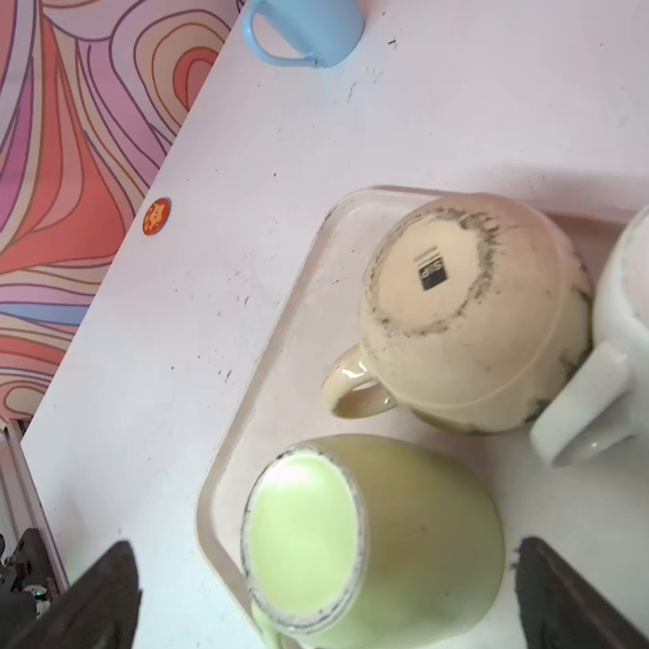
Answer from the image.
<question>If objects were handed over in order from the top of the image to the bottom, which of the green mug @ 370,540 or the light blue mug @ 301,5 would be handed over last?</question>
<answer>the green mug</answer>
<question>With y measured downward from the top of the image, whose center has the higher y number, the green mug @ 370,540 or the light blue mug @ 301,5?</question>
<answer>the green mug</answer>
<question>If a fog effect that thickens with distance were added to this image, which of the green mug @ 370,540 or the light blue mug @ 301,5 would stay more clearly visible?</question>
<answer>the green mug</answer>
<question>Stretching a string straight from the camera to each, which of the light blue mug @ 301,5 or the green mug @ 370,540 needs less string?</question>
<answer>the green mug</answer>
